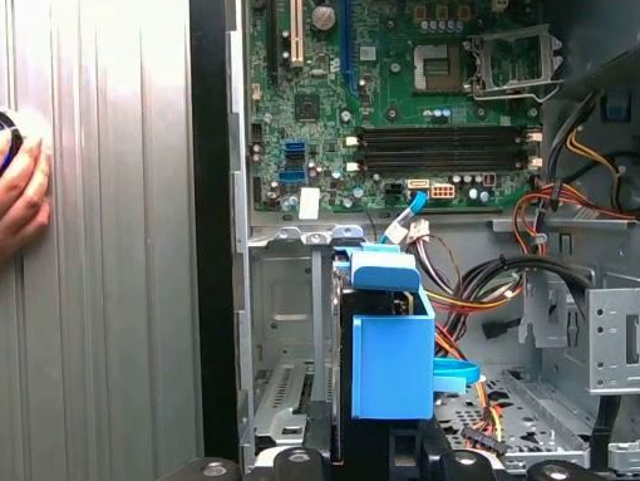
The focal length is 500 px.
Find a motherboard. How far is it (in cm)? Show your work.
Location: (403, 57)
Edge pixels: (250, 72), (556, 66)
Span in pixels = √((556 - 250)² + (72 - 66)²) = 306 px
True span ≈ 24.8 cm
Depth = focal length × true span / span in pixels = 500 × 24.8 / 306 = 40.5 cm
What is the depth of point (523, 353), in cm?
43.9
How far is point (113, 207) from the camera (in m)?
0.440
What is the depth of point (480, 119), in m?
0.417
